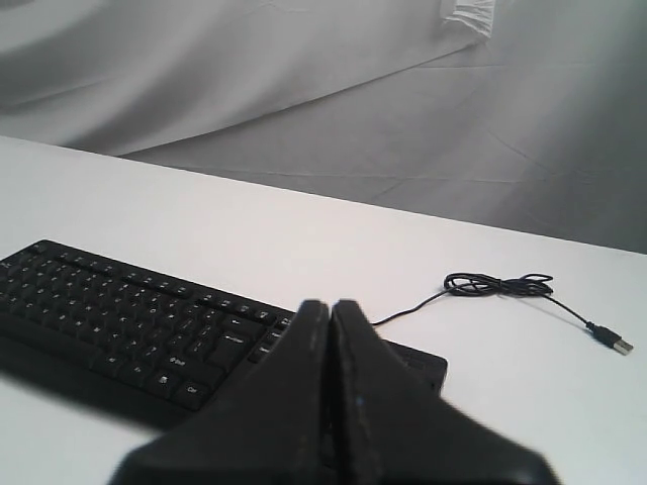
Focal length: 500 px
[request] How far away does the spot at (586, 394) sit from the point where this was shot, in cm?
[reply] Looks like 40.1cm.
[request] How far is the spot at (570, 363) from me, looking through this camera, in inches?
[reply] Maybe 17.1in.
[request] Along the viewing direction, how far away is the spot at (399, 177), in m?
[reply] 1.199m from the camera.
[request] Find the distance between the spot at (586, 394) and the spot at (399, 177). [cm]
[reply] Best guess: 83.6cm.
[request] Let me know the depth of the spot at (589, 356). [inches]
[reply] I'd estimate 17.5in.
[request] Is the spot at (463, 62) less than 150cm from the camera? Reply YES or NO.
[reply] YES
